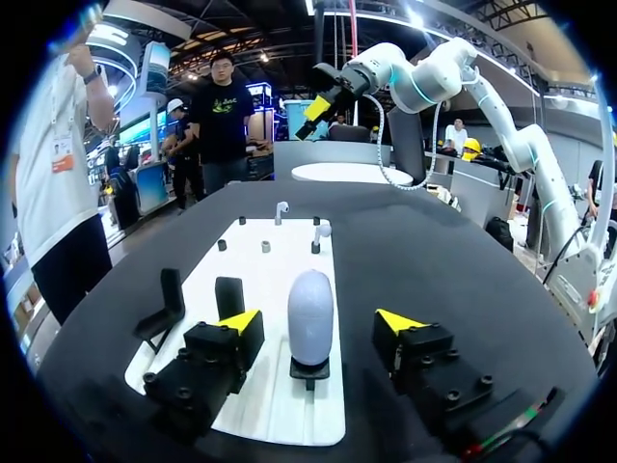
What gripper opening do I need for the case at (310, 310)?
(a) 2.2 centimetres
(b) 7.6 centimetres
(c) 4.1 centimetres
(a)
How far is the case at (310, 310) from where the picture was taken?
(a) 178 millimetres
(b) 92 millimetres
(b)
